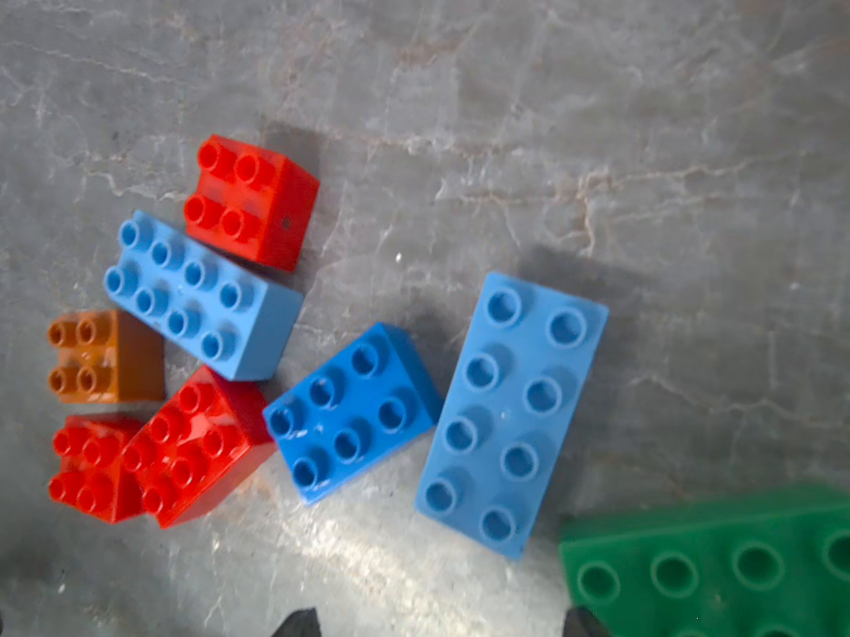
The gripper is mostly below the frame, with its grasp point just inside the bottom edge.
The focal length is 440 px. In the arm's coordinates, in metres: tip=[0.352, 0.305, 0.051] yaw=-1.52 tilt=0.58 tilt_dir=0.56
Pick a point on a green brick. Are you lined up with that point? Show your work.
Green brick: at (733, 580)
Going straight down, the gripper lands at: (484, 565)
Error right in the image ≈ 0.061 m
Error up in the image ≈ 0.011 m (as if seen from straight overhead; perspective puts the point's pixel below the landing spot)
Image right, in the arm's axes = (cos(yaw), sin(yaw)) = (cos(-1.52), sin(-1.52)) = (0.051, -0.999)
Image up, in the arm's axes = (-sin(yaw), cos(yaw)) = (0.999, 0.051)
Move = error right · image right + error up · image up = 0.061 · (0.051, -0.999) + 0.011 · (0.999, 0.051) = (0.014, -0.060) m
Target = tip + move = (0.352, 0.305) + (0.014, -0.060) = (0.366, 0.245) m
Distance to move = √(0.014² + (-0.060)²) = 0.062 m
Lined up (within 0.02 m)? 0.062 ≥ 0.02, so no
